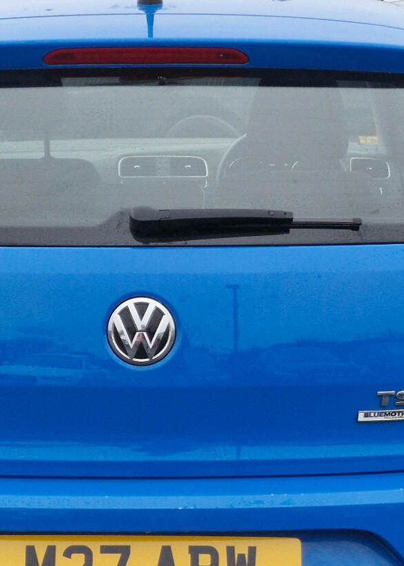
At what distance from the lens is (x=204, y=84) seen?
279 centimetres

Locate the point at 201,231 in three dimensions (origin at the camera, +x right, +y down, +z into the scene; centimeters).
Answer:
(0, -9, 263)

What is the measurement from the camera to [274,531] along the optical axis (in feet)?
8.36

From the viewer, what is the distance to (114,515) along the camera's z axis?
2526 mm

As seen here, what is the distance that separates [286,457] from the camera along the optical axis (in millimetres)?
2586

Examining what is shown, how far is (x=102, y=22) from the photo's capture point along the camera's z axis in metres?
2.94

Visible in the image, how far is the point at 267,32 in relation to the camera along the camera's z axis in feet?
9.45

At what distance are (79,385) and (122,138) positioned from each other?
1.67 feet

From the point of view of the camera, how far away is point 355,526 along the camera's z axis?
2.56m

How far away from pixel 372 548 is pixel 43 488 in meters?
0.59

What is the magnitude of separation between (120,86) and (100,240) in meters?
0.35

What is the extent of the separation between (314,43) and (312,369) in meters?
0.65

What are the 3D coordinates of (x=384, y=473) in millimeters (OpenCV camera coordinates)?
(326, 340, 2624)

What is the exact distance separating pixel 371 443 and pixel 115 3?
1144 mm

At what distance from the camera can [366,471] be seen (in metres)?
2.62

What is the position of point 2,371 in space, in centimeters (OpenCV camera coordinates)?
(-35, 15, 257)

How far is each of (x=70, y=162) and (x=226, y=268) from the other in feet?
1.20

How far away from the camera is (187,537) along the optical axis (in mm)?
2543
